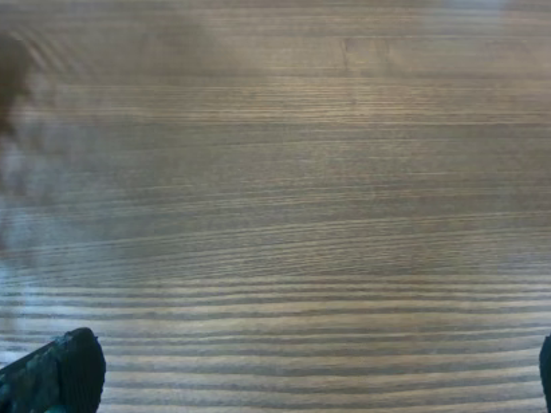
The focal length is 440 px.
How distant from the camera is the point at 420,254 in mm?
257

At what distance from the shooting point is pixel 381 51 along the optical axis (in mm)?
361

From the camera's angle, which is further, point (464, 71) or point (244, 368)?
point (464, 71)

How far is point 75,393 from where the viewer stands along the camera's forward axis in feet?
0.300

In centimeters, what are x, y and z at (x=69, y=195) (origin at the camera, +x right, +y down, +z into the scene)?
(-12.5, -0.7, 28.1)

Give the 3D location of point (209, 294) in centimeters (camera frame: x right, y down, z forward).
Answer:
(-3.5, 4.8, 24.5)

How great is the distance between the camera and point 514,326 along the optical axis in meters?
0.231

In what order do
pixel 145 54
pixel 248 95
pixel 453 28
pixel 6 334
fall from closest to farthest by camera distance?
pixel 6 334 → pixel 248 95 → pixel 145 54 → pixel 453 28

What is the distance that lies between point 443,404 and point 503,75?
0.274m

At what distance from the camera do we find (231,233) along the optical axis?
266 millimetres

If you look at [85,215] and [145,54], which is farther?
[145,54]

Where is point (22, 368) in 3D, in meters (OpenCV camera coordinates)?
(-0.043, 0.027, 0.079)

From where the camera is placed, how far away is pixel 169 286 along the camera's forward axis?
24.8 cm

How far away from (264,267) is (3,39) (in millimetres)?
286

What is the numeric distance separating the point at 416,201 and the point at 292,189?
0.266ft

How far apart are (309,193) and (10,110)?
216 millimetres

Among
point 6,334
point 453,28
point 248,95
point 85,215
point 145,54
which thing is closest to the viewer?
point 6,334

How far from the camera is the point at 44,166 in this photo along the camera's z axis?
0.962 feet

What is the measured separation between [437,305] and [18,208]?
25.2 cm

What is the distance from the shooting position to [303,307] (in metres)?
0.240

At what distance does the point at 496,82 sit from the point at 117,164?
300mm

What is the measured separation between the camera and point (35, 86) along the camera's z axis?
0.333 m
